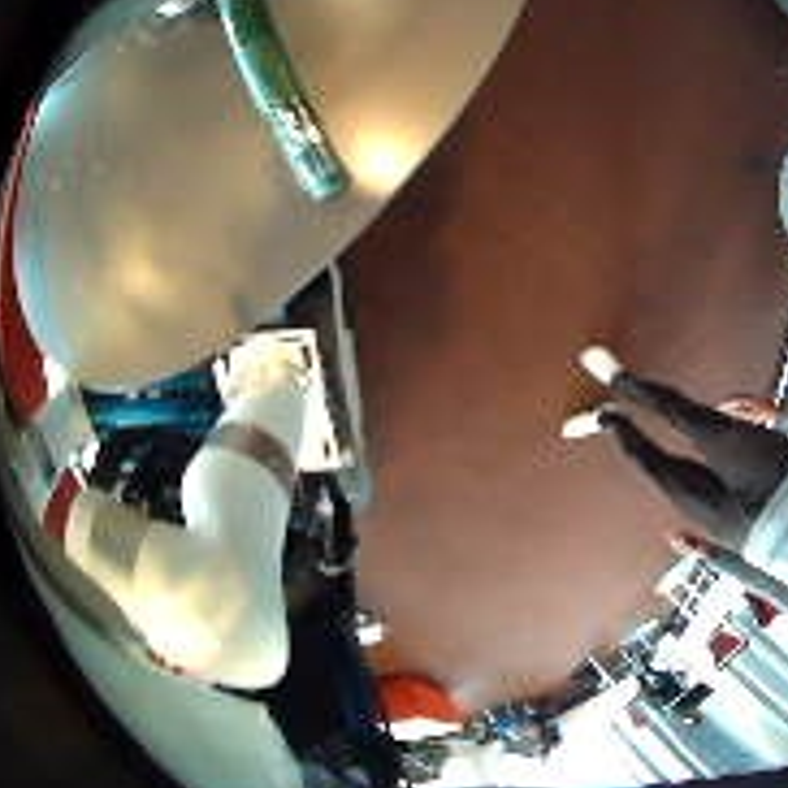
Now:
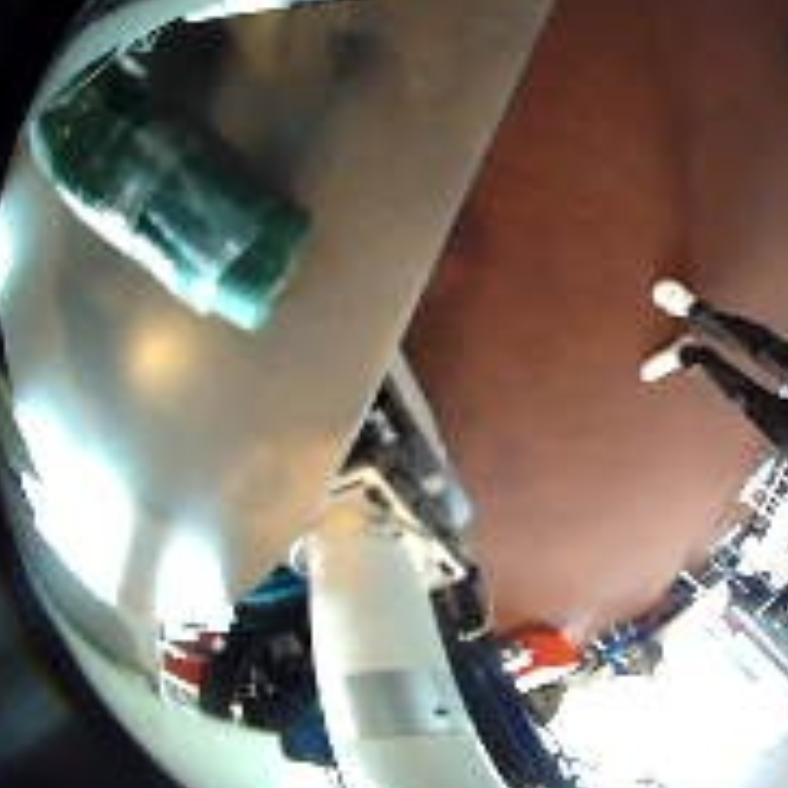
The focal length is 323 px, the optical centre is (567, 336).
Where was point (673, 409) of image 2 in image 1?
[593, 478]
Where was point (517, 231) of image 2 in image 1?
[473, 275]
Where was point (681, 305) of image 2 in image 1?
[607, 372]
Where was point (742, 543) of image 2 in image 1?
[658, 639]
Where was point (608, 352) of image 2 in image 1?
[533, 407]
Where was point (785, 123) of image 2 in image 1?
[733, 233]
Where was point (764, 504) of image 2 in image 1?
[685, 602]
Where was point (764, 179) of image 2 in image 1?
[704, 279]
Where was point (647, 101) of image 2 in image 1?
[605, 195]
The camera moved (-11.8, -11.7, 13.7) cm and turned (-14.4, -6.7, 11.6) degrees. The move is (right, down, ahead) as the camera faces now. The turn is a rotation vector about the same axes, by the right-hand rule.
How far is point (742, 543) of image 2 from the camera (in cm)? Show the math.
Same point in image 1: (658, 639)
Lens distortion: too large to triangulate
Estimated depth: about 377.4 cm
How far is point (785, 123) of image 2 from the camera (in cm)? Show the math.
Same point in image 1: (733, 233)
Lens distortion: too large to triangulate
Estimated depth: about 119.0 cm
